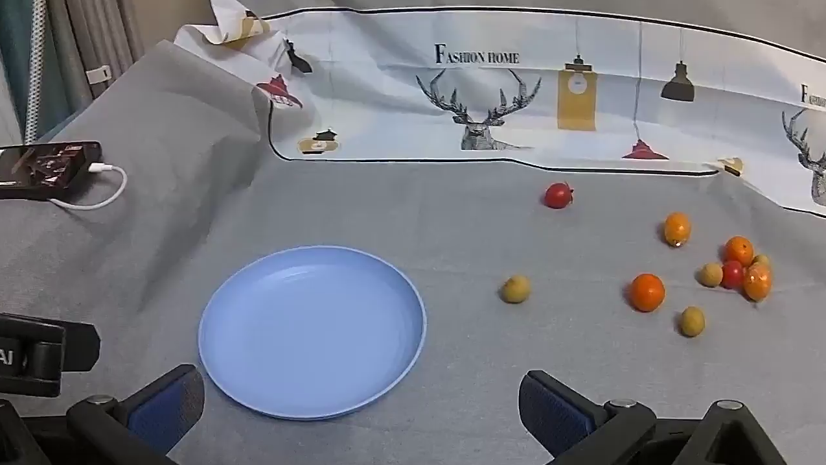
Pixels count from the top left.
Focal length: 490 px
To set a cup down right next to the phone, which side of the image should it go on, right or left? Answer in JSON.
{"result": "left"}

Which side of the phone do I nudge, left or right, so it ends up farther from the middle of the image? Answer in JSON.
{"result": "right"}

